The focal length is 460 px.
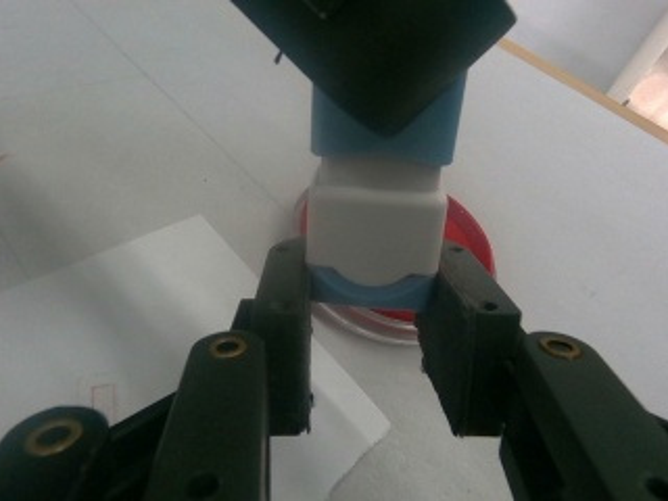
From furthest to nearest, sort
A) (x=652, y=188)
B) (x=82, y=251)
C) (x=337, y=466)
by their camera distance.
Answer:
(x=652, y=188) > (x=82, y=251) > (x=337, y=466)

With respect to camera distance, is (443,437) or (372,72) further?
(443,437)

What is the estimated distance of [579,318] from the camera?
0.187 m

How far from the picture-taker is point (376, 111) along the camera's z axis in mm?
63

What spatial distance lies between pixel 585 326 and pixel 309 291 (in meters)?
0.154

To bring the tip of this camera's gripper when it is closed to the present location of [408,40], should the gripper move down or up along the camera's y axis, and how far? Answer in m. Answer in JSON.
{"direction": "up", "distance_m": 0.033}

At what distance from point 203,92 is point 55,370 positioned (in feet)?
0.513

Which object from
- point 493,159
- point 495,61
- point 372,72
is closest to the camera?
point 372,72

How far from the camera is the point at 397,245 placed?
0.073 meters

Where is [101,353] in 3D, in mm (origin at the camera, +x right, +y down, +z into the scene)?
(-66, 29, 127)

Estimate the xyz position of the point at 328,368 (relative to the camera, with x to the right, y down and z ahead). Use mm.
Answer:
(-2, 37, 142)

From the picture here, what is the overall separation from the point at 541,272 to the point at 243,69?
0.617ft

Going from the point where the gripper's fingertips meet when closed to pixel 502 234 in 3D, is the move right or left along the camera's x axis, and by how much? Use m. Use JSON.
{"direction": "right", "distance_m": 0.071}

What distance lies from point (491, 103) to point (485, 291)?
0.263m

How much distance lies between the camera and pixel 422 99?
6.3cm

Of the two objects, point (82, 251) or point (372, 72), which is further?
point (82, 251)

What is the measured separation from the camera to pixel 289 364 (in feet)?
0.228

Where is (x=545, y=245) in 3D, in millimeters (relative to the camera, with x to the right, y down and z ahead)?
(99, -2, 214)

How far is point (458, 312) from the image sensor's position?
73mm

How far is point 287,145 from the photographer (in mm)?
216

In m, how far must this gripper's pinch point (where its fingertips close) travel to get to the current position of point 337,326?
0.046

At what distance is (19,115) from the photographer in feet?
0.605

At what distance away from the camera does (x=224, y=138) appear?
0.678ft

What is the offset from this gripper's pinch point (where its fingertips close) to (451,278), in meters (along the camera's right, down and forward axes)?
(0.014, -0.002, -0.035)

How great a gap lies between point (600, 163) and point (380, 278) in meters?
0.266

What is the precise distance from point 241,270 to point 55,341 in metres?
0.060
